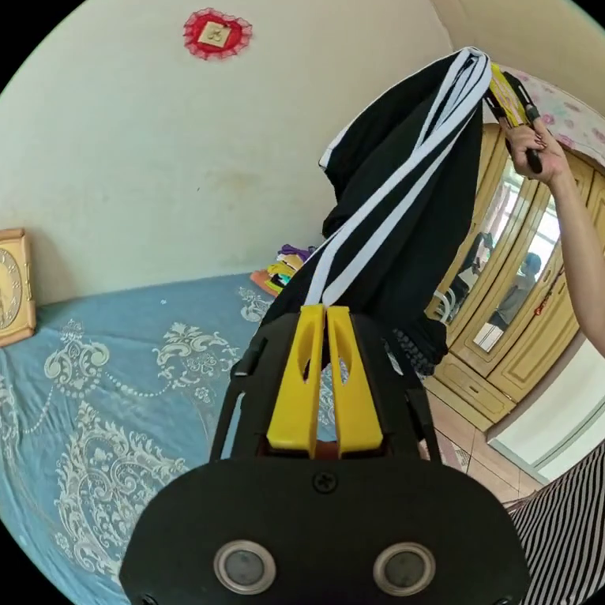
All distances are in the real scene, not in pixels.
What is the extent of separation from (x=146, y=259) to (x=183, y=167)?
0.44 metres

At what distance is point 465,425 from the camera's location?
4.854ft

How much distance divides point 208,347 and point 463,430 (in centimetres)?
209.6

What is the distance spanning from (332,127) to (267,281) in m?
0.99

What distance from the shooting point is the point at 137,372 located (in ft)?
1.94

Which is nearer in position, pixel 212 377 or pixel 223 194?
pixel 212 377

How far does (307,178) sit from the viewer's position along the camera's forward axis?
1.22 meters

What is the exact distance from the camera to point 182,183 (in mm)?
813

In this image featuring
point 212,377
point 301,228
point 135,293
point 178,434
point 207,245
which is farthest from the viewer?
point 301,228

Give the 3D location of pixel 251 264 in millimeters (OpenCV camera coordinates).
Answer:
(-316, -232, 1355)

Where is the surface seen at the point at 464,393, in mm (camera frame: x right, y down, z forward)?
(1435, 807, 1542)

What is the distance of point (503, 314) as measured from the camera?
4.246 feet

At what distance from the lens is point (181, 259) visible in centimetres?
102.3

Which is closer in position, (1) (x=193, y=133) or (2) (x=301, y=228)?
(1) (x=193, y=133)

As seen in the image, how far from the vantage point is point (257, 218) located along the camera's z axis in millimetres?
1183

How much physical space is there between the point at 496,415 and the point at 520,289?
3.753ft

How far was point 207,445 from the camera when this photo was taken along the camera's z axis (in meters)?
0.48

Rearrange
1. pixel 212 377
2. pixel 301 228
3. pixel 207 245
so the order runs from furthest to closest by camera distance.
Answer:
pixel 301 228, pixel 207 245, pixel 212 377

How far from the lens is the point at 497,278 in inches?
50.97

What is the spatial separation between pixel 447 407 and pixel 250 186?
2.29 meters

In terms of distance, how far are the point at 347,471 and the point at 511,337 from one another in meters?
2.04

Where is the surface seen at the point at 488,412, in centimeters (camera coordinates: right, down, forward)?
(166.1, 98.7, 139.7)

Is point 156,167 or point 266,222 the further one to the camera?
point 266,222
